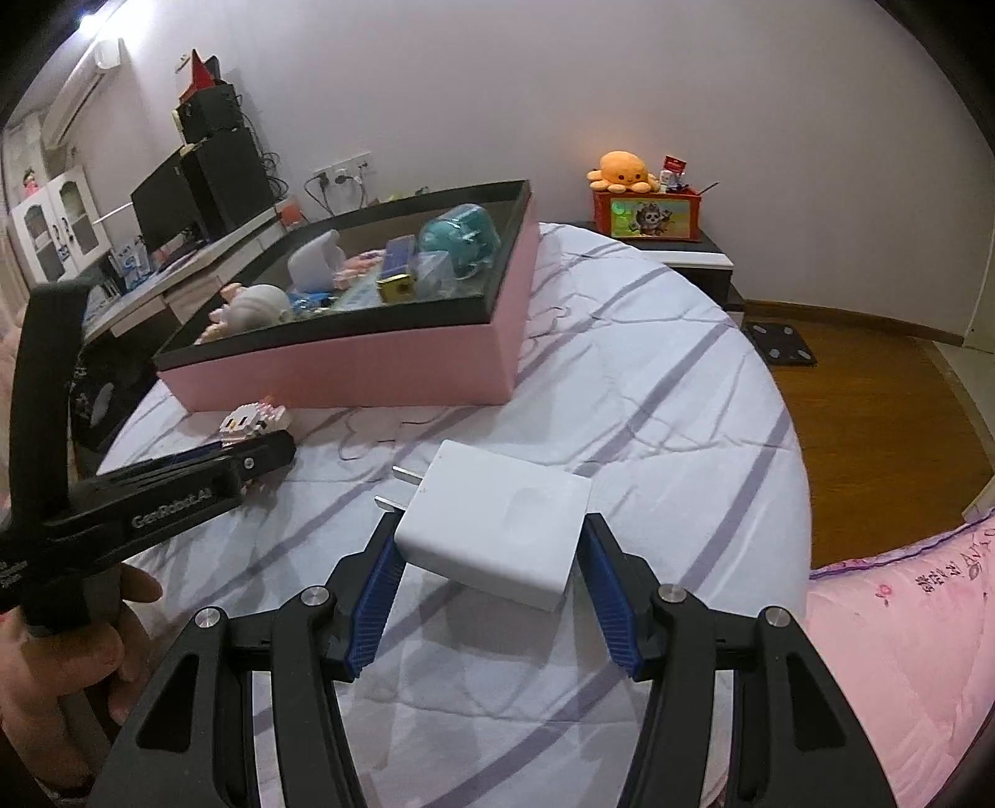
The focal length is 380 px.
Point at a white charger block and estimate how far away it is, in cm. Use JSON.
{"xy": [495, 523], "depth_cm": 9.9}
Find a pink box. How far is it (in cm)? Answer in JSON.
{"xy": [451, 366], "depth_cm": 17.2}
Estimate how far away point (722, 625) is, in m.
0.064
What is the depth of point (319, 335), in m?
0.171
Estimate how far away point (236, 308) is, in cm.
19.2
